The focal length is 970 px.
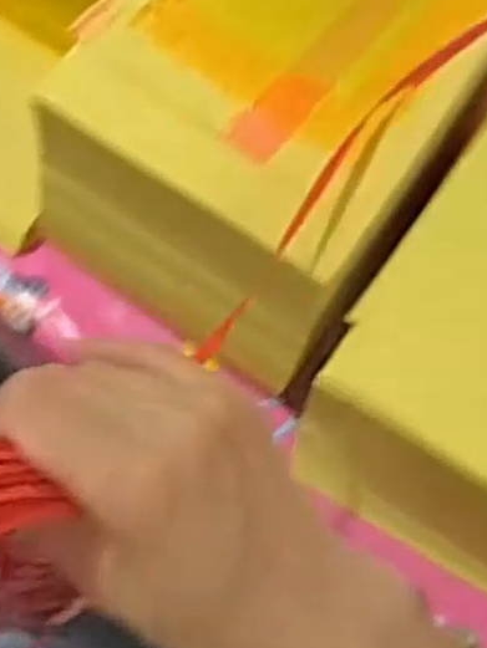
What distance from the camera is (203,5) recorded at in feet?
1.430

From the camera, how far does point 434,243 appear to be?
0.429 metres

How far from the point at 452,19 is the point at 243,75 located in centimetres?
10.1

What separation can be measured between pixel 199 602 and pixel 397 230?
8.07 inches

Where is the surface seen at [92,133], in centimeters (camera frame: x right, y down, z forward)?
(-6.6, -8.3, 41.4)

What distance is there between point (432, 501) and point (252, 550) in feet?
0.676

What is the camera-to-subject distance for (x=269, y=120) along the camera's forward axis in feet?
1.367

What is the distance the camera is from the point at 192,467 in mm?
276

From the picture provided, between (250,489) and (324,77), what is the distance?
0.209 metres

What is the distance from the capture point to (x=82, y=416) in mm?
275

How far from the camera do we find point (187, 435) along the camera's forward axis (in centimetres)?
28.1

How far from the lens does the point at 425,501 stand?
0.469 meters

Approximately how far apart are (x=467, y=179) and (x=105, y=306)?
210mm

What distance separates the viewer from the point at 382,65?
42.2cm

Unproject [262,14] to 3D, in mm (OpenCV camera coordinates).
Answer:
(9, -144, 436)

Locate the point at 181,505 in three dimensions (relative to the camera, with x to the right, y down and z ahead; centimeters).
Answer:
(-1.7, 4.9, 27.2)

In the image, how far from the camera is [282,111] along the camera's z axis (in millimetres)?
418

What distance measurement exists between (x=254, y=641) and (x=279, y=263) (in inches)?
6.34
